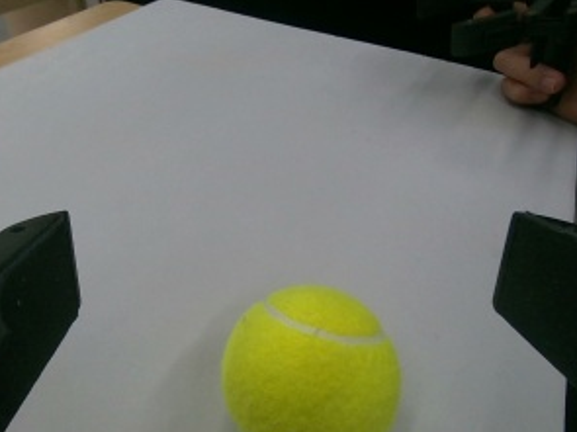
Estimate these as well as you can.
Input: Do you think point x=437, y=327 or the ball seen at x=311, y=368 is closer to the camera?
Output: That's the ball seen at x=311, y=368.
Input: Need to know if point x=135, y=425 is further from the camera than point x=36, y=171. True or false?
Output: false
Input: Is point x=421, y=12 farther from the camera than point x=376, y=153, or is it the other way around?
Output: Point x=421, y=12 is the farther one.
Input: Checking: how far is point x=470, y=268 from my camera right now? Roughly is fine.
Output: I'd estimate 26 cm.
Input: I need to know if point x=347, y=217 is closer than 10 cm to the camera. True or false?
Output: false
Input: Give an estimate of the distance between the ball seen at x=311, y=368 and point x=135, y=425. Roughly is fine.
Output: That's roughly 9 cm.
